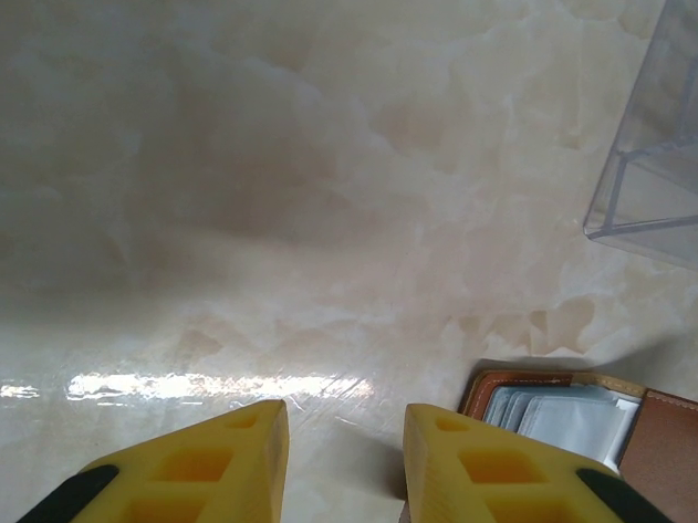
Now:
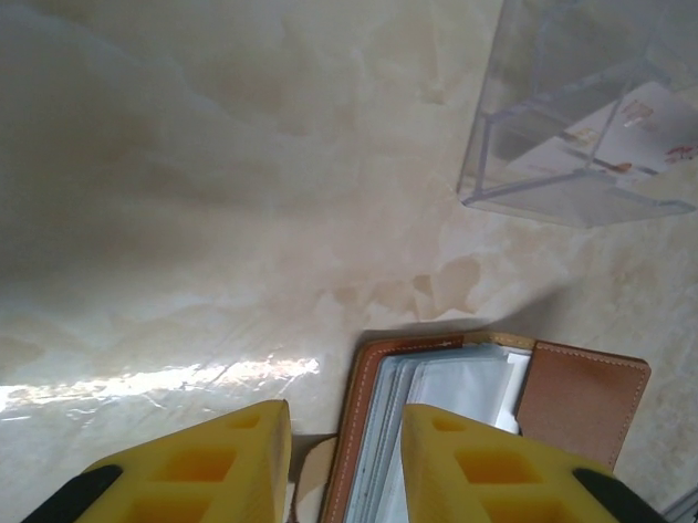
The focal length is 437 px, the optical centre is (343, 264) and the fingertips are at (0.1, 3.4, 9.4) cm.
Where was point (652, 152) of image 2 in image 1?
out of view
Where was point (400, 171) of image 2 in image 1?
[533, 210]
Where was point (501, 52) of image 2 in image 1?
[642, 97]
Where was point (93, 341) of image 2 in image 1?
[259, 342]
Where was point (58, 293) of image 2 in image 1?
[240, 298]
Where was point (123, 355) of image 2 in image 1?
[280, 358]
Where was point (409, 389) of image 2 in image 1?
[520, 422]
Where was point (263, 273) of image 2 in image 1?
[402, 296]
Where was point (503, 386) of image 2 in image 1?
[612, 432]
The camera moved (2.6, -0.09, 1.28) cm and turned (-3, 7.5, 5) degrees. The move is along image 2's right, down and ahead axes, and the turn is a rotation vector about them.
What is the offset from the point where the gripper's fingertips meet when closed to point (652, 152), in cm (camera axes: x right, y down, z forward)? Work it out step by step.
In image 1: out of view, so can't triangulate
Estimated depth ≈ 17.8 cm
Right of the camera ≈ 12.8 cm
Down from the camera ≈ -4.7 cm
Offset = (right, down, depth) - fingertips = (12.8, -4.7, 17.8) - (0.1, 3.4, 9.4) = (12.7, -8.1, 8.4) cm
Between the fingers? no
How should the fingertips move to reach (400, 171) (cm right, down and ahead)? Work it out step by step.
In image 1: (533, 210)
Lens distortion: small
With the camera's turn undone = (533, 210) rotated by (3, -7.5, -5) degrees = (464, 176)
Disparity in x = 464 - 400 = 64 px
Pixels from centre = 464 - 343 = 121 px
Depth = (focal length * move right - pixels from centre * move ahead) / disparity = (437 * 2.6 - 121 * 1.28) / 64 = (1136.2 - 154.88) / 64 = 981.32 / 64 = 15.3 cm
Right of the camera = (x - centre x) * depth / focal length = (400 - 343) * 15.3 / 437 = 2.0 cm
Down from the camera = (y - centre y) * depth / focal length = (171 - 264) * 15.3 / 437 = -3.3 cm
Offset = (right, down, depth) - fingertips = (2.0, -3.3, 15.3) - (0.1, 3.4, 9.4) = (1.9, -6.7, 5.9) cm
Between the fingers? no
